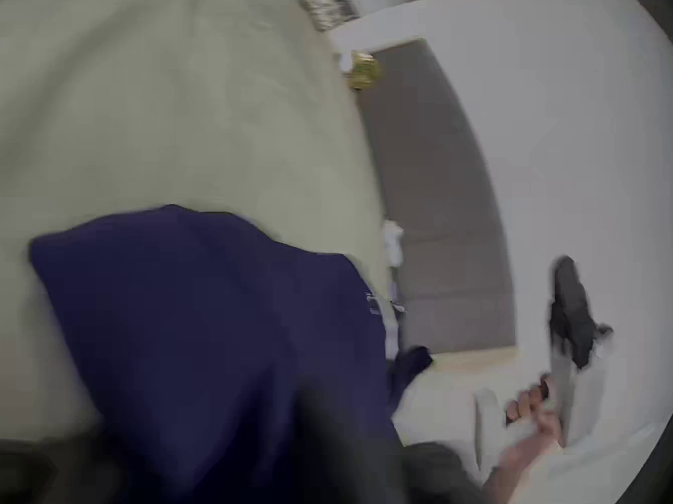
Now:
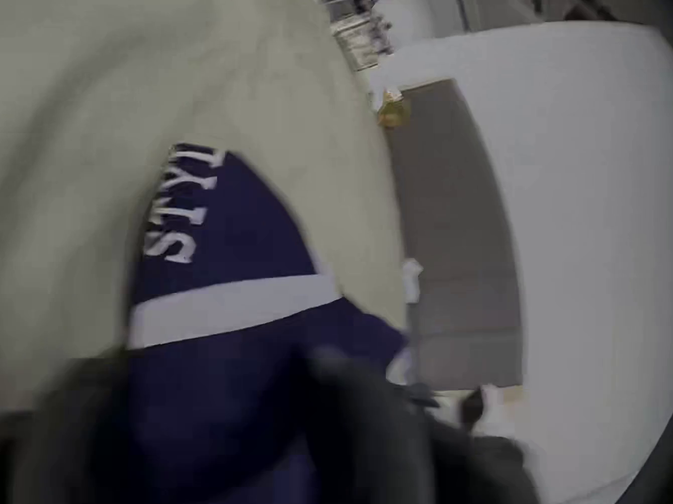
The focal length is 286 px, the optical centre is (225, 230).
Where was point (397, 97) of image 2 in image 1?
[367, 59]
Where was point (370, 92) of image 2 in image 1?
[337, 53]
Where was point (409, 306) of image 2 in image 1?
[392, 269]
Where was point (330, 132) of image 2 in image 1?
[288, 82]
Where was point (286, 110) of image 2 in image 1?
[230, 52]
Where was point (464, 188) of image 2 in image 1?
[440, 146]
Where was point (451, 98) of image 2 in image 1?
[422, 58]
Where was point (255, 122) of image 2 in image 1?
[186, 58]
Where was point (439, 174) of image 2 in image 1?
[414, 133]
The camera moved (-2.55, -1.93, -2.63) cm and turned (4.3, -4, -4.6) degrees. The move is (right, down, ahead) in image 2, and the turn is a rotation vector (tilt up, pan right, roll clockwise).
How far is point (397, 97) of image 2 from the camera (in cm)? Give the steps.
In image 1: (367, 59)
Lens distortion: too large to triangulate
Depth by eye ≈ 82.3 cm
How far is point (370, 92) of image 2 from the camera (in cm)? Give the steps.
In image 1: (337, 53)
Lens distortion: too large to triangulate
Depth by eye ≈ 82.8 cm
